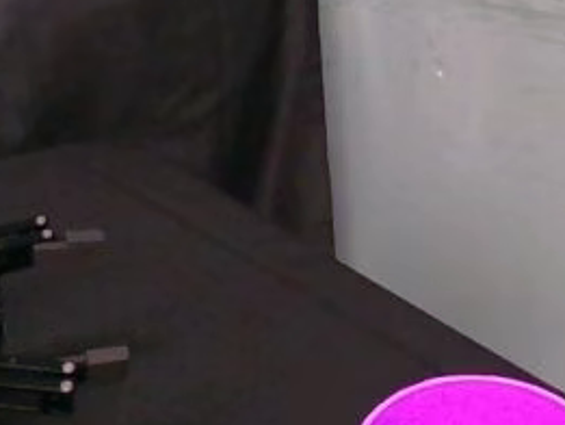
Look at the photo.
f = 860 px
Measured from the camera, the point at 377,354 is 58 cm away.
The point at 306,5 sits 97 cm from the camera.
In the comparison between the point at 373,298 and the point at 386,92, the closer to the camera is the point at 373,298.
Out of the point at 226,389 and the point at 85,126, the one further from the camera is the point at 85,126.
The point at 159,337 appears at a camera distance of 60 cm.
The distance of the point at 377,354 from the point at 306,5 is about 51 cm.
